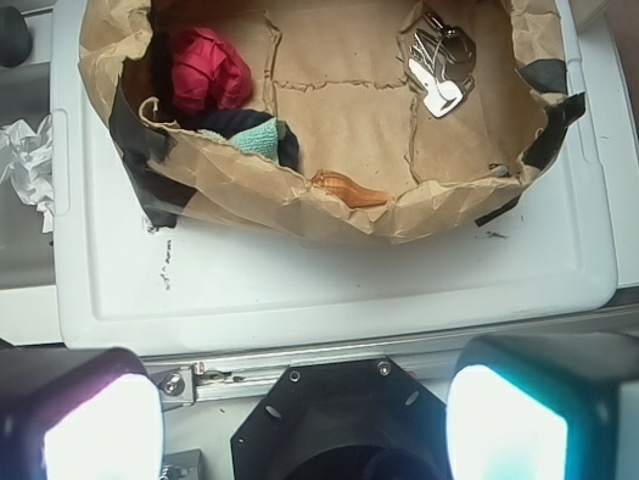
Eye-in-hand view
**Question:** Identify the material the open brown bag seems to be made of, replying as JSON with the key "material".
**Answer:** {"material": "paper"}

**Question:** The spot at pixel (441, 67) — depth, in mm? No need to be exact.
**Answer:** 299 millimetres

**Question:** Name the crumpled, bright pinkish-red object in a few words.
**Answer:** A crumpled piece of cloth or paper

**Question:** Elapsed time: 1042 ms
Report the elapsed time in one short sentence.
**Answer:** The elapsed time is 1042 ms.

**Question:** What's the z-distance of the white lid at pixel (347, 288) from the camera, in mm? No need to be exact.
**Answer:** 288 millimetres

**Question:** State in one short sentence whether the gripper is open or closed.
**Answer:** The gripper is open.

